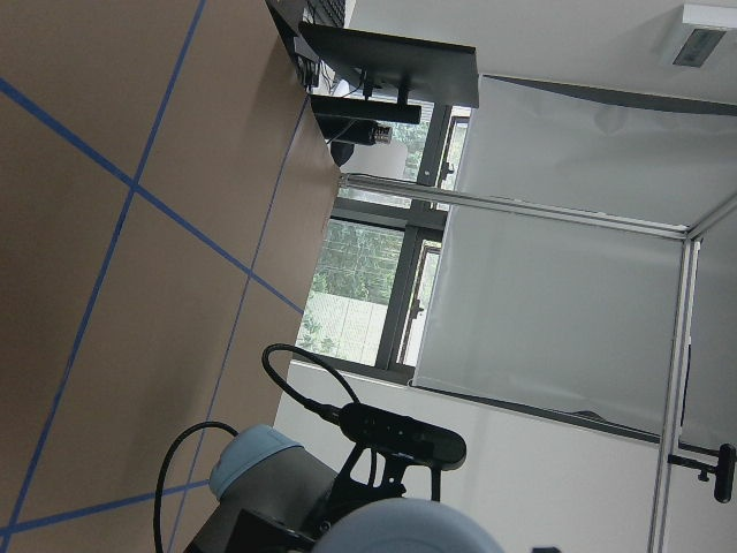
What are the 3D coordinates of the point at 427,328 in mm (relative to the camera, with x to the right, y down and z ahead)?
(290, 246, 2618)

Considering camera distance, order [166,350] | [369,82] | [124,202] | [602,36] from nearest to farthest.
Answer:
[124,202]
[166,350]
[369,82]
[602,36]

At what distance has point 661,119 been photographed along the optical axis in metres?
2.78

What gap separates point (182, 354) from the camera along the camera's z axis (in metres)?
0.84

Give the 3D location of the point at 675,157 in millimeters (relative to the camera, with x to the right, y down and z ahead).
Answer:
(1572, -622, 2733)

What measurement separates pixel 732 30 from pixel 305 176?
2.06 meters

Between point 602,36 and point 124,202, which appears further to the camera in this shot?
point 602,36

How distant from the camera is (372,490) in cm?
37.6

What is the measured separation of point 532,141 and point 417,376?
138.2 centimetres

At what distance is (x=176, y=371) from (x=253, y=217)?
0.32m

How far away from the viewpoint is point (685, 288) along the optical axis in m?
1.22

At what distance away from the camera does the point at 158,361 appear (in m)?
0.78

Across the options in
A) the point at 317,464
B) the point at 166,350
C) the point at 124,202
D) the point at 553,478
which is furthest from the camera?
the point at 553,478

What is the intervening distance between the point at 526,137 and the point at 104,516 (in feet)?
8.74

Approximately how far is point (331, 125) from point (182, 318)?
0.70 metres

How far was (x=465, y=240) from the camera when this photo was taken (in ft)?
8.82

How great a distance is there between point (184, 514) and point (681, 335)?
1084 mm

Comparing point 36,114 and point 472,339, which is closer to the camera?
point 36,114

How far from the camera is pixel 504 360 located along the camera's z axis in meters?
2.54

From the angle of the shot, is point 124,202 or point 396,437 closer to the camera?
point 396,437

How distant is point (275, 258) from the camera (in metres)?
1.14

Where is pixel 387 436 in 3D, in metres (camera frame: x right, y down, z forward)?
(0.013, 0.104, 0.353)

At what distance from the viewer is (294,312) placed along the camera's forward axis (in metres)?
1.33
